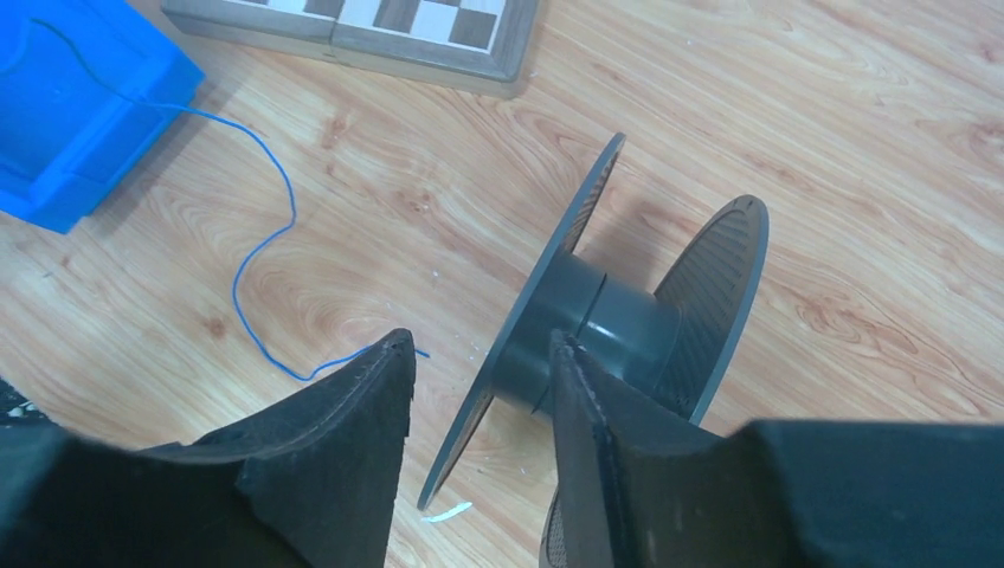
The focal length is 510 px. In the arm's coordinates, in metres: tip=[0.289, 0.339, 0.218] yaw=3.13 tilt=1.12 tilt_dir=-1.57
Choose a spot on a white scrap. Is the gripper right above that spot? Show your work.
White scrap: at (465, 505)
Where the gripper would land: (498, 379)
Offset right in the picture: about -0.021 m
Offset up in the picture: about -0.081 m
Picture right, in the arm's axes = (cos(yaw), sin(yaw)) = (cos(3.13), sin(3.13)) = (-1.000, 0.012)
Picture up, in the arm's axes = (-sin(yaw), cos(yaw)) = (-0.012, -1.000)
Move = offset right * picture right + offset up * picture up = -0.021 * (-1.000, 0.012) + (-0.081) * (-0.012, -1.000) = (0.022, 0.081) m
New position = tip + move = (0.289, 0.339) + (0.022, 0.081) = (0.311, 0.420) m
Length of the move = sqrt(0.022^2 + 0.081^2) = 0.084 m
Lined up (within 0.02 m)? 0.084 >= 0.02, so no
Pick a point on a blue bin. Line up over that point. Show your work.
Blue bin: at (109, 129)
Where the gripper would land: (498, 379)
Offset right in the picture: about -0.261 m
Offset up in the picture: about 0.164 m
Picture right, in the arm's axes = (cos(yaw), sin(yaw)) = (cos(3.13), sin(3.13)) = (-1.000, 0.012)
Picture up, in the arm's axes = (-sin(yaw), cos(yaw)) = (-0.012, -1.000)
Move = offset right * picture right + offset up * picture up = -0.261 * (-1.000, 0.012) + 0.164 * (-0.012, -1.000) = (0.259, -0.167) m
New position = tip + move = (0.289, 0.339) + (0.259, -0.167) = (0.548, 0.172) m
Length of the move = sqrt(0.259^2 + (-0.167)^2) = 0.308 m
Lined up before the move (within 0.02 m)? 0.308 >= 0.02, so no
